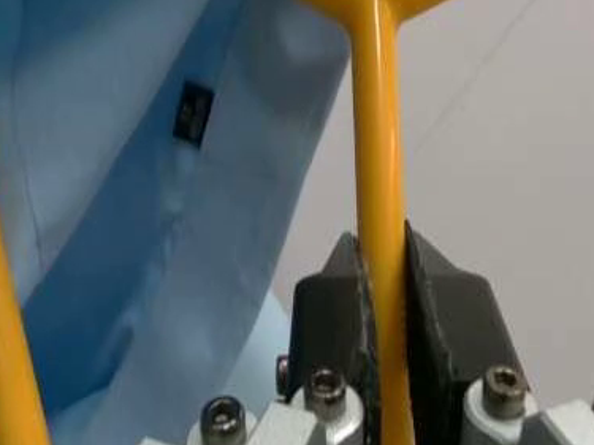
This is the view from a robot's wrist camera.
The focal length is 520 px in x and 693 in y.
Prompt: For this image, determine the depth of the surface at (366, 266). Answer in centimeters.
Response: 11.9 cm.

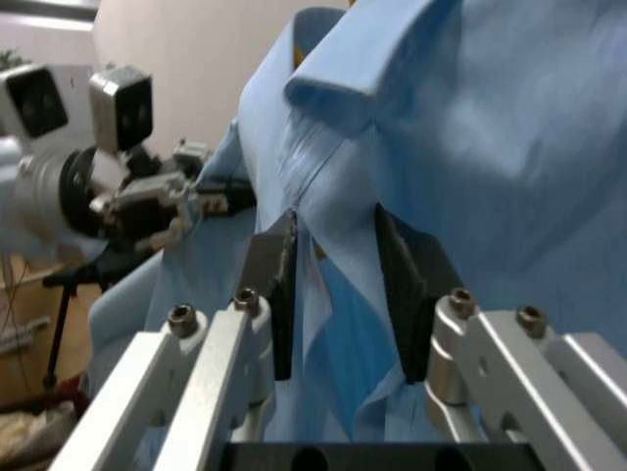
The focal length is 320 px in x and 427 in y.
Prompt: For this image, determine the depth of the surface at (126, 209). Answer in centimeters.
Response: 26.6 cm.

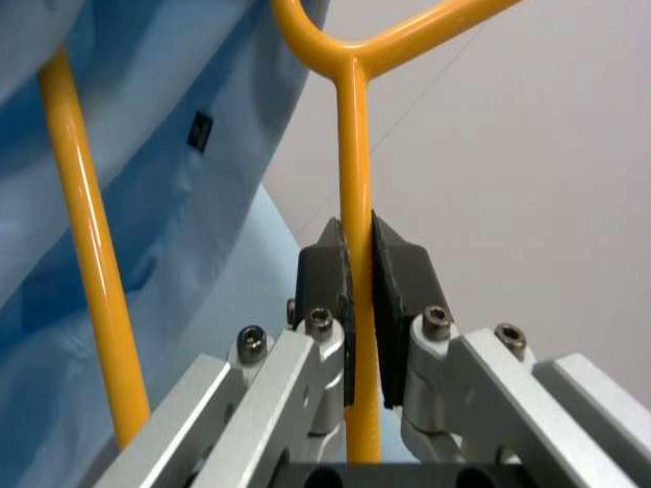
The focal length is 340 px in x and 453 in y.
Prompt: For this image, determine the depth of the surface at (457, 155). Answer in centimeters.
Response: 61.5 cm.

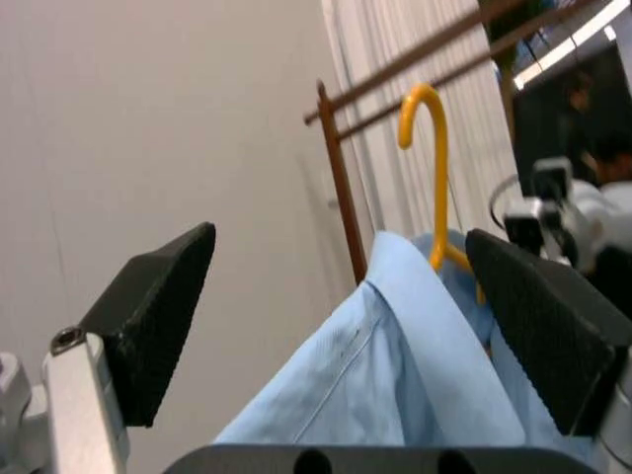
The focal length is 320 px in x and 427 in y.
Prompt: For this image, determine the depth of the surface at (318, 316). Answer in centimeters.
Response: 100.8 cm.

